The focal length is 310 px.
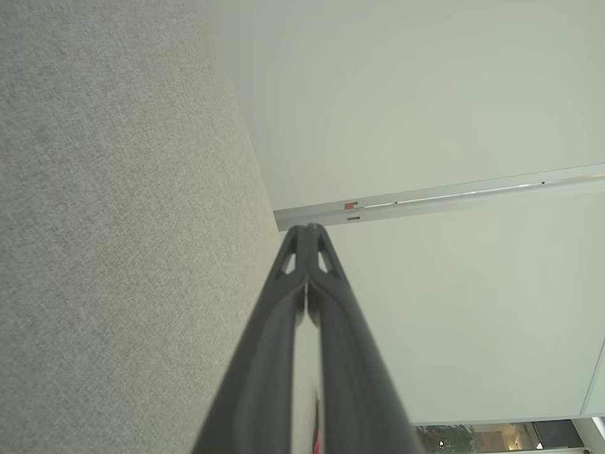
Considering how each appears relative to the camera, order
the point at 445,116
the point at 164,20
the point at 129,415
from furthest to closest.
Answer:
the point at 445,116 > the point at 164,20 > the point at 129,415

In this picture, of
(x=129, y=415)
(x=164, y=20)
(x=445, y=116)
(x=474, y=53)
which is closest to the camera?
(x=129, y=415)

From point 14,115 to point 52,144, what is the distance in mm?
20

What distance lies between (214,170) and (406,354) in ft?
3.231

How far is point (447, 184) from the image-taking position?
74.1cm

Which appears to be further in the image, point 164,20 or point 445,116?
point 445,116

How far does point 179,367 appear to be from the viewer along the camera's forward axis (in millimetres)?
228

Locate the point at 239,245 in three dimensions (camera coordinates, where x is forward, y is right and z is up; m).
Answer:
(0.351, -0.072, -0.021)

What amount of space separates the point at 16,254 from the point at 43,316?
3.3cm

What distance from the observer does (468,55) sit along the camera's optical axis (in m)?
0.602

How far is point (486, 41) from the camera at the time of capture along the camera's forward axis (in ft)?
1.917

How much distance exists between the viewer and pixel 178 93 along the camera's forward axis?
10.53 inches

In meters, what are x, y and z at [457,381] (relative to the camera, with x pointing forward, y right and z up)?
(1.076, 0.541, -0.539)

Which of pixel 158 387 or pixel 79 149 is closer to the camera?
pixel 79 149

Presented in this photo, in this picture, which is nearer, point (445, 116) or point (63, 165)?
point (63, 165)

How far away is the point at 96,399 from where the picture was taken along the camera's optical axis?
0.166 m

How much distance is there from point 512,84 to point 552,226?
36.9cm

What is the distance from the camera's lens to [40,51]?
5.79 inches

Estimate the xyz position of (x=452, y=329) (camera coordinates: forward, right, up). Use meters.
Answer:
(0.962, 0.465, -0.318)

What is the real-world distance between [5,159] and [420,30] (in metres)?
0.697

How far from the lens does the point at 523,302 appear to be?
869 millimetres

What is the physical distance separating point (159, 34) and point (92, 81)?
0.353 feet

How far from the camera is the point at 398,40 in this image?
610 millimetres
